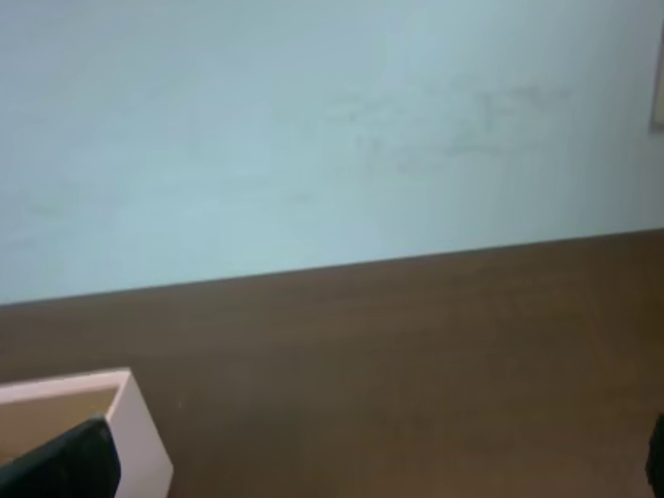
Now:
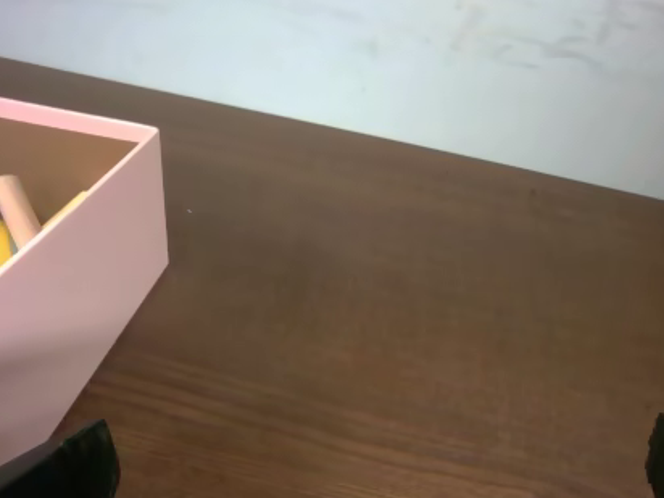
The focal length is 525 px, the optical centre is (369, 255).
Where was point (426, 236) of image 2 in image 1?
[396, 356]
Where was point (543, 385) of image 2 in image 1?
[533, 475]
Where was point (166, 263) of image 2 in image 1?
[172, 472]
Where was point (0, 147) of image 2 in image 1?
[3, 426]
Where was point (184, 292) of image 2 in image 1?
[196, 496]
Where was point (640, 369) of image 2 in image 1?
[615, 426]
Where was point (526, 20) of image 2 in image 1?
[420, 134]
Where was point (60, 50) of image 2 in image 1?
[28, 282]
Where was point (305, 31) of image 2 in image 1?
[237, 201]
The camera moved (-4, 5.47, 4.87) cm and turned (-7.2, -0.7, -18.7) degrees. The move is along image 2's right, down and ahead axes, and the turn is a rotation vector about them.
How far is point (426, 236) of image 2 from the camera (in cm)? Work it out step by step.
Same point in image 1: (396, 356)
Lens distortion: small
Corrected for the turn = (396, 356) rotated by (7.2, 0.7, 18.7) degrees = (379, 294)
Parallax in y = 294 - 236 = 58 px
Pixels from centre = 294 - 255 = 39 px
Depth = (focal length * move down - pixels from centre * move ahead) / parallax = (525 * 5.47 - 39 * 4.87) / 58 = (2871.75 - 189.93) / 58 = 2681.82 / 58 = 46.2 cm
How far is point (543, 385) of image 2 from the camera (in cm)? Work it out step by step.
Same point in image 1: (533, 475)
Lens distortion: small
Corrected for the turn = (533, 475) rotated by (7.2, 0.7, 18.7) degrees = (467, 442)
Parallax in x = 467 - 543 = -76 px
Pixels from centre = 467 - 369 = 98 px
Depth = (focal length * move right - pixels from centre * move ahead) / parallax = (525 * (-4) - 98 * 4.87) / (-76) = (-2100 - 477.26) / (-76) = -2577.26 / (-76) = 33.9 cm
